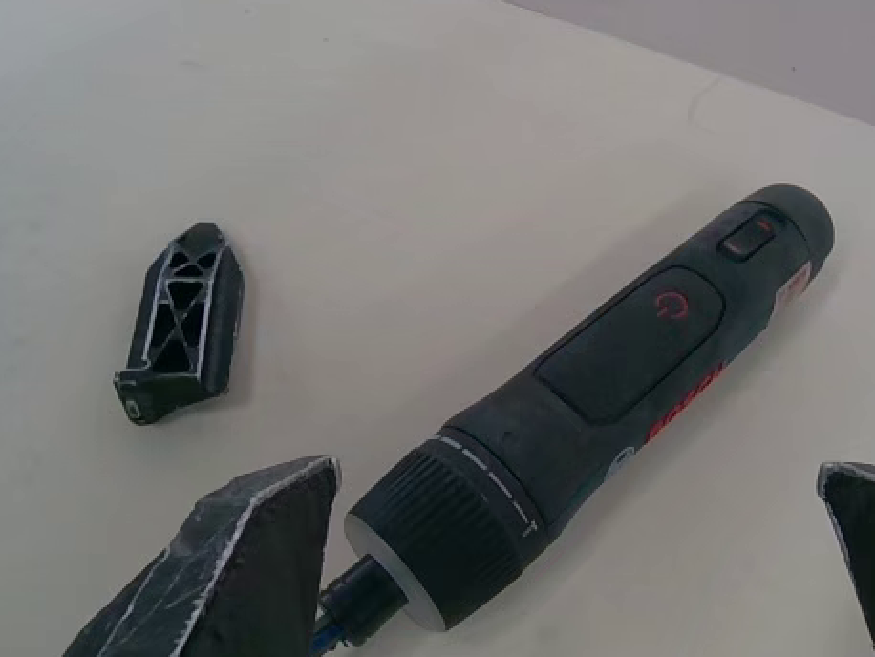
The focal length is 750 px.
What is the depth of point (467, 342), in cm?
22.5
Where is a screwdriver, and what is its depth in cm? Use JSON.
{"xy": [478, 501], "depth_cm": 15.8}
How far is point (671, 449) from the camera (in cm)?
20.8
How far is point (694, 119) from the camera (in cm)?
29.1
